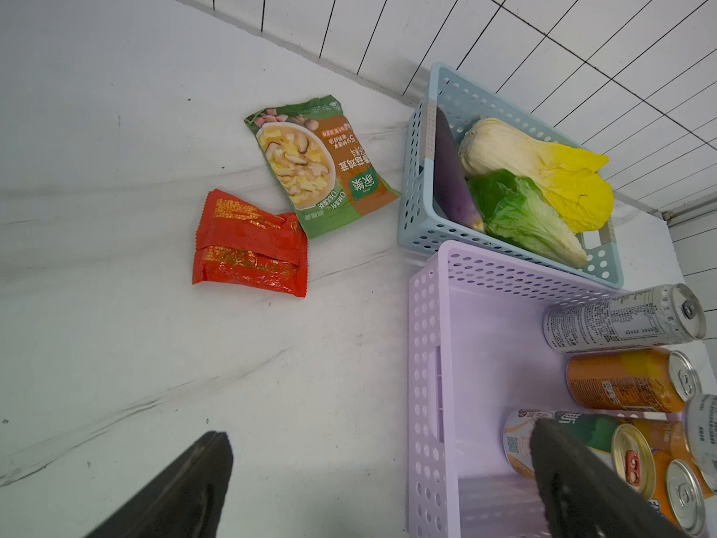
### Is the pale yellow-leafed cabbage near (496, 146) less than 70 centimetres from the gripper's fingertips? Write 1 for yes and 0 for no.
1

### The red foil packet is to the right of the end effector, true? Write 1 for yes and 0 for no.
0

### How far away is the purple aubergine from the hand's fingertips in centimetres? Use a full sentence.
The straight-line distance between the gripper tips and the purple aubergine is 30 centimetres.

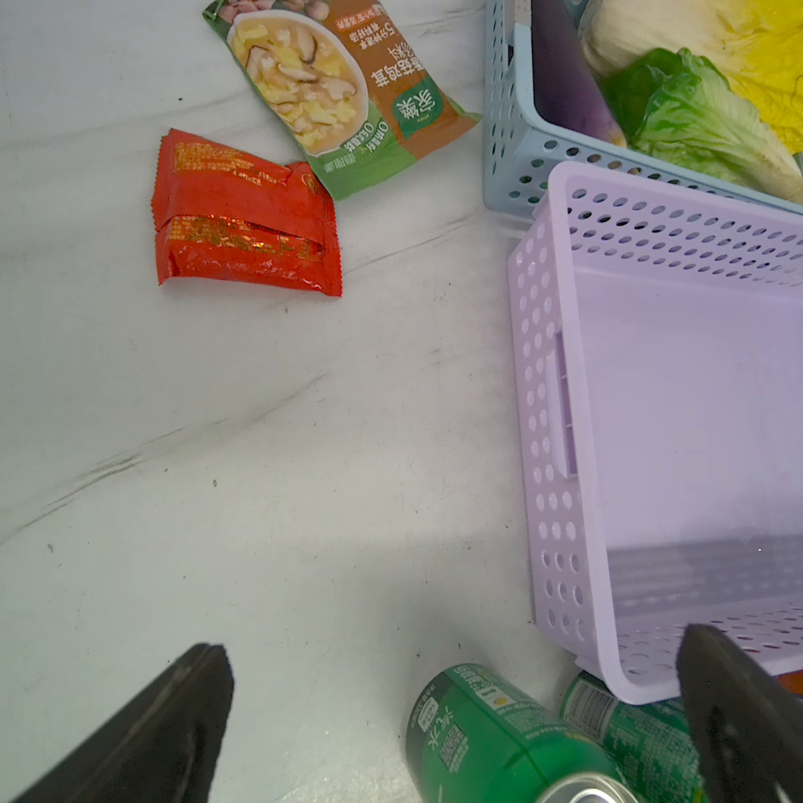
### Is the dark green can near (493, 748) less than 5 centimetres from the gripper's fingertips? Write 1 for yes and 0 for no.
0

### The lilac basket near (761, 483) is to the right of the end effector, true? Write 1 for yes and 0 for no.
1

### How far away is the red packet from the hand's fingertips in centimetres? Use a full sentence.
The straight-line distance between the gripper tips and the red packet is 23 centimetres.

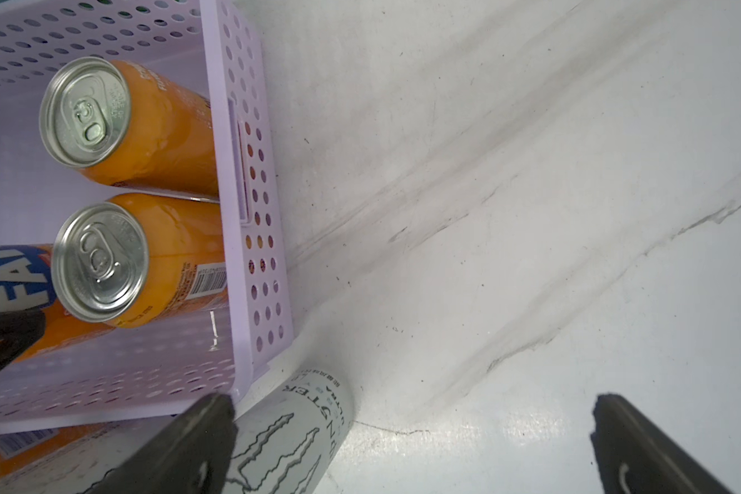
### Is the orange can near (125, 126) less than 50 centimetres from the gripper's fingertips? Write 1 for yes and 0 for no.
1

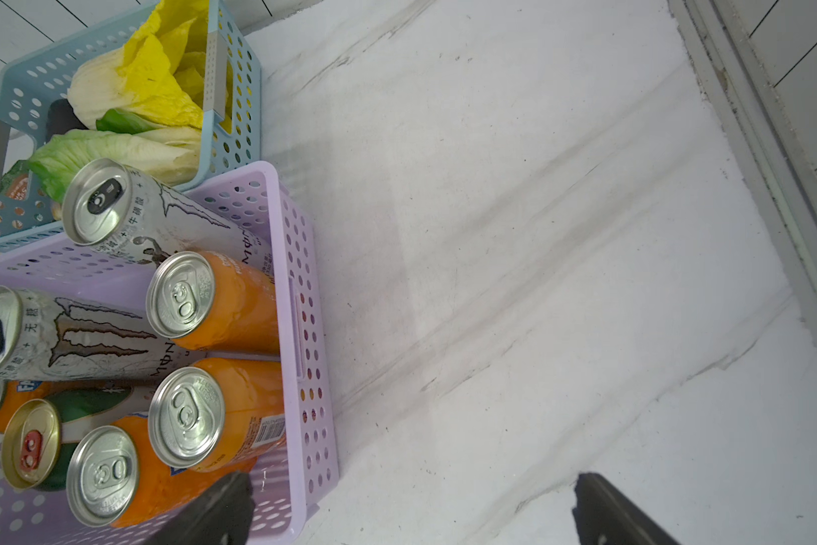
### Is the lilac plastic basket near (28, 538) less than 20 centimetres from the gripper's fingertips? Write 1 for yes and 0 for no.
0

